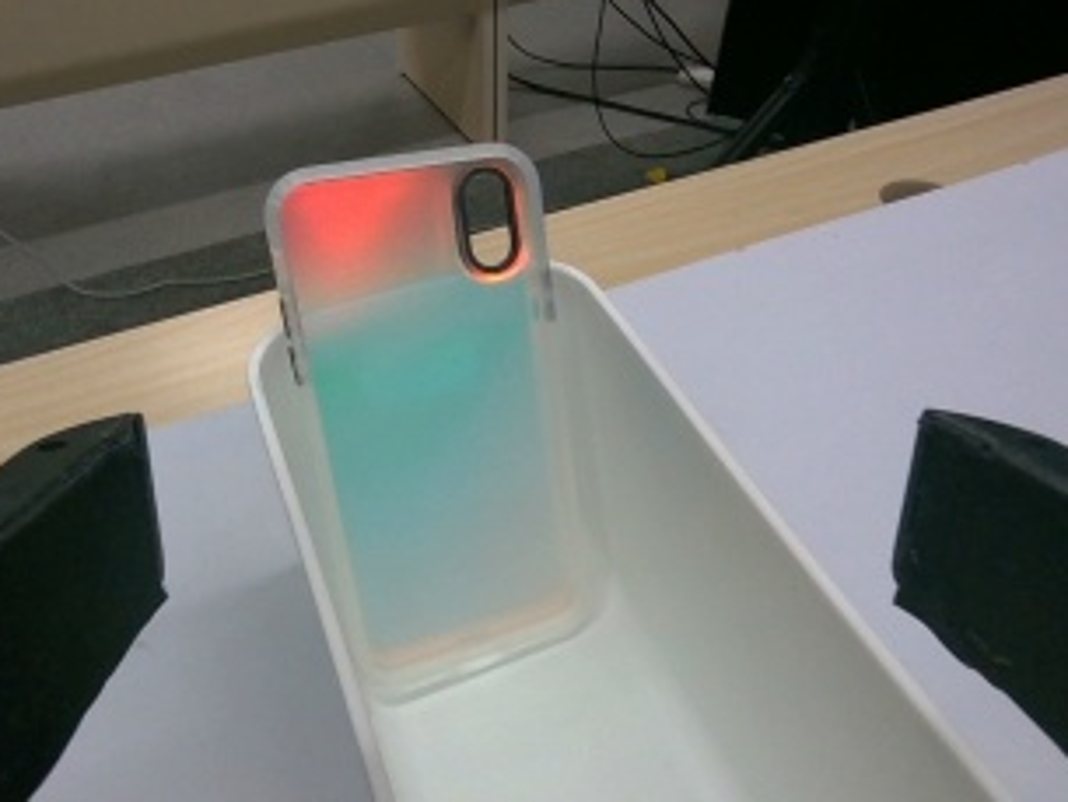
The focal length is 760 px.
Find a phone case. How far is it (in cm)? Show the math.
Pixel: (418, 309)
Edges: (394, 158), (479, 666)
Size in the image = √((479 − 394)² + (666 − 158)²) = 515 px
Physical size ≈ 15.3 cm
Depth = focal length × physical size ÷ size in the image = 760 × 15.3 ÷ 515 = 22.6 cm
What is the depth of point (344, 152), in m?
1.854
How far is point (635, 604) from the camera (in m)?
0.238
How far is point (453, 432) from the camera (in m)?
0.227
